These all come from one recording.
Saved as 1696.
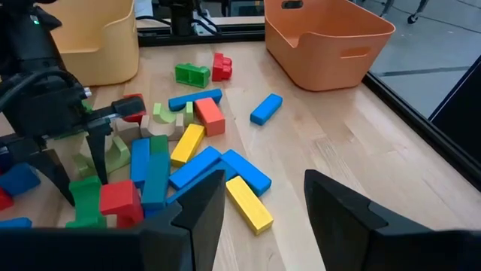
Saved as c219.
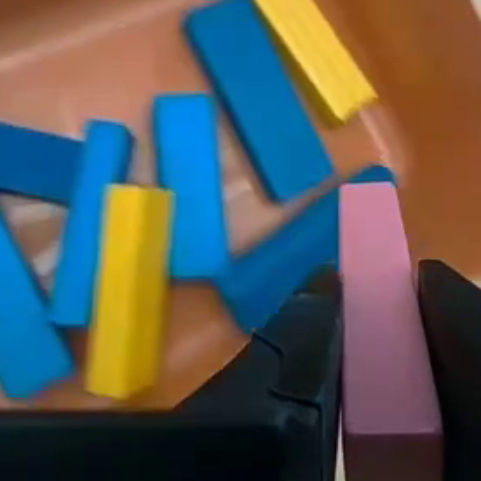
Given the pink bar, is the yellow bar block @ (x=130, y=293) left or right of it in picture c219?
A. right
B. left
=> B
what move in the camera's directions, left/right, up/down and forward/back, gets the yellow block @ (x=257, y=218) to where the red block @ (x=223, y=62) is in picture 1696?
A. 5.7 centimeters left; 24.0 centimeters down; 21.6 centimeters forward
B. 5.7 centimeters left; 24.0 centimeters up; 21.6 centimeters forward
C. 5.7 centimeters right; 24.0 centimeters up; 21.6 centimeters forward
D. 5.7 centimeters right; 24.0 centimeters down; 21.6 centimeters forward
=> B
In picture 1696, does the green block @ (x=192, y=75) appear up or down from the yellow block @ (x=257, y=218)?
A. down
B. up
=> B
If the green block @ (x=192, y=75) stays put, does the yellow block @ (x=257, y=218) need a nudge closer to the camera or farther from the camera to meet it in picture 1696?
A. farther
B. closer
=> A
